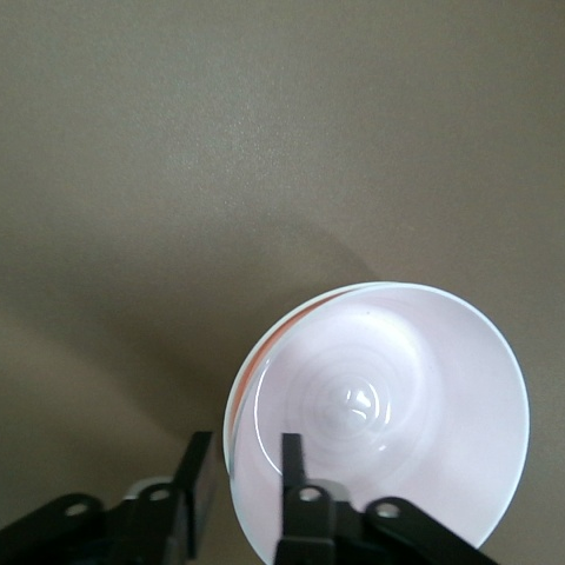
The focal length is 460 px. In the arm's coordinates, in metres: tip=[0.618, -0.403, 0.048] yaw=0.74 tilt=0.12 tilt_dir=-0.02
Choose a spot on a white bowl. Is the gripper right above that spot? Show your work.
White bowl: pixel (239, 406)
Spot straight below the gripper: (245, 428)
Offset right in the image ~ -0.002 m
Offset up in the image ~ 0.007 m
Image right, in the arm's axes = (cos(yaw), sin(yaw)) = (cos(0.74), sin(0.74)) = (0.738, 0.674)
Image up, in the arm's axes = (-sin(yaw), cos(yaw)) = (-0.674, 0.738)
Move = offset right * image right + offset up * image up = -0.002 * (0.738, 0.674) + 0.007 * (-0.674, 0.738) = (-0.006, 0.004) m
New position = tip + move = (0.618, -0.403) + (-0.006, 0.004) = (0.612, -0.399) m
Length of the move = sqrt((-0.006)**2 + 0.004**2) = 0.007 m
Lined up (within 0.02 m)? 0.007 < 0.02, so yes
